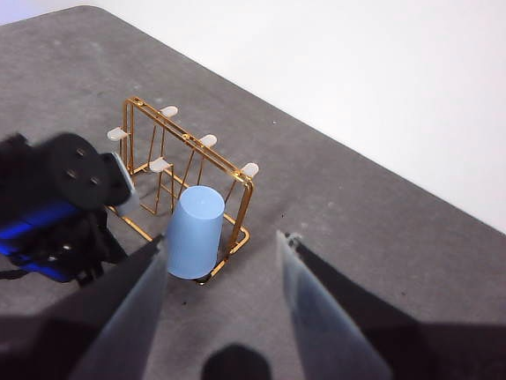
Operator: Give me the depth of the pale blue ribbed cup. (Unit: inches)
Robot: 18.7 in
Operator: need to line the fingers up with the pale blue ribbed cup, which way, left or right?
Robot: left
